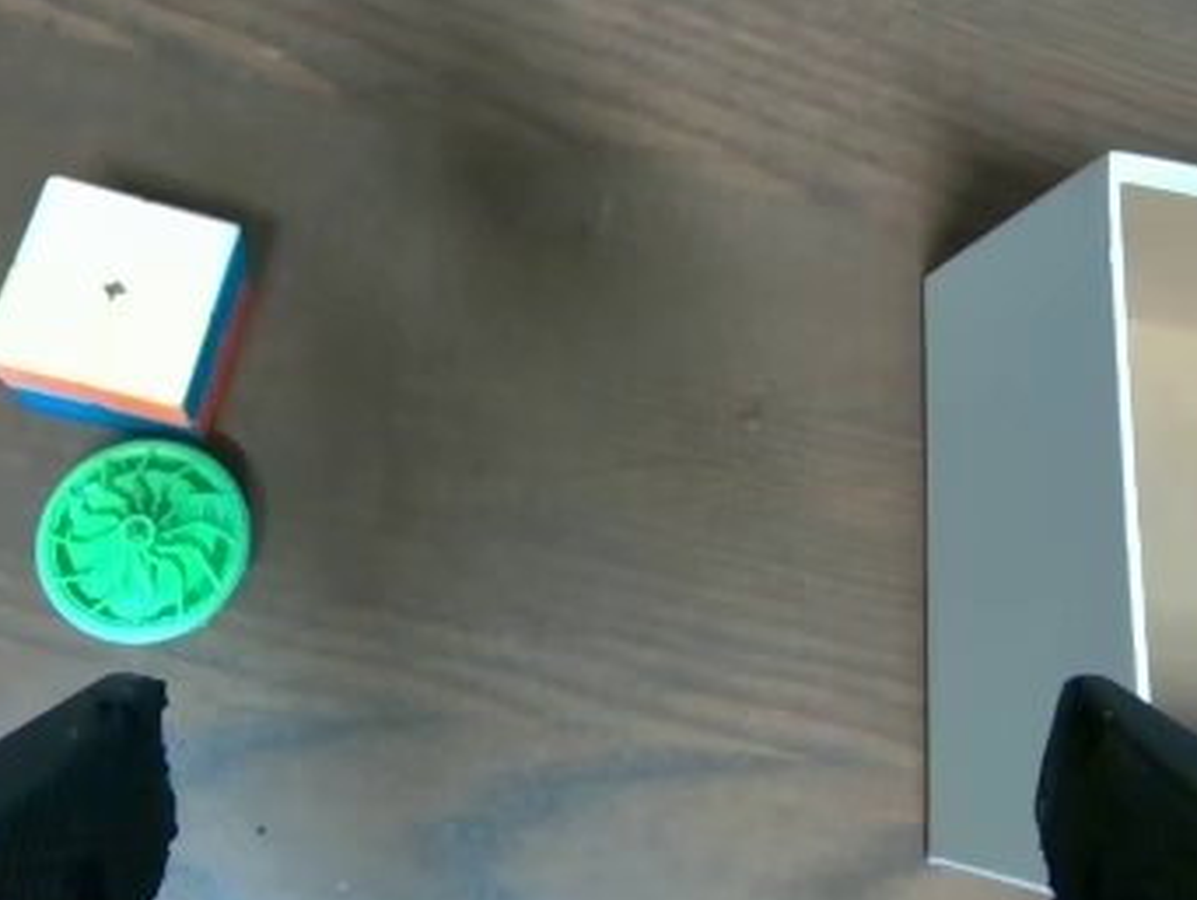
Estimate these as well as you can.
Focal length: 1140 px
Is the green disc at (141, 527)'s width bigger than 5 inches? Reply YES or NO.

NO

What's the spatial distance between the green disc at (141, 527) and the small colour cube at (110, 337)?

1.9 inches

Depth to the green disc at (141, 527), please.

11.3 inches

